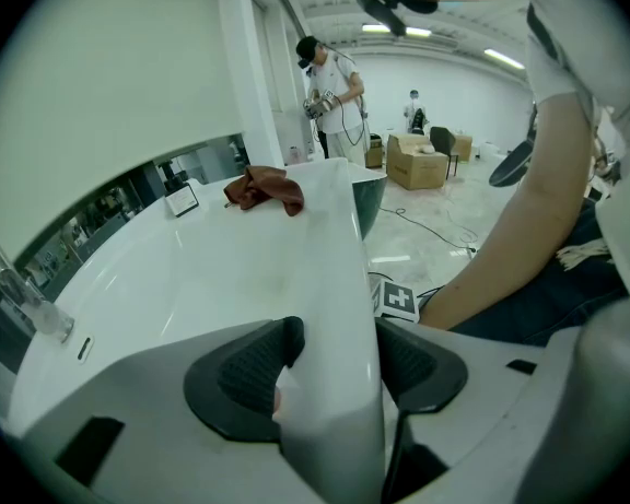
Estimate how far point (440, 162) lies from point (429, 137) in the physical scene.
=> 669 millimetres.
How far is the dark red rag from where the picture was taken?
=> 269 millimetres.
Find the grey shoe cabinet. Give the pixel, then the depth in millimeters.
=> Not in the image.
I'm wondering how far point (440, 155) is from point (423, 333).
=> 2484 millimetres.
